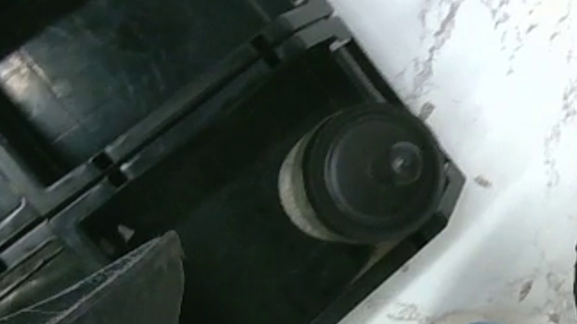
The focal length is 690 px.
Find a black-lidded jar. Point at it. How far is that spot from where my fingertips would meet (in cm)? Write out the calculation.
Where the fingertips would meet: at (377, 257), depth ~ 14.9 cm
Black-lidded jar: at (363, 176), depth ~ 30.1 cm
Ahead = object depth - fingertip depth = 30.1 - 14.9 = 15.2 cm
Right of the fingertips ~ -0.8 cm
Down from the fingertips ~ -1.4 cm
Total distance = sqrt(ahead**2 + right**2 + down**2) = sqrt(15.2**2 + (-0.8)**2 + (-1.4)**2) = 15.3 cm
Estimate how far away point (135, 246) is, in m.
0.38
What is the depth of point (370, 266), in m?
0.33
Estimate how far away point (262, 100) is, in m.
0.40
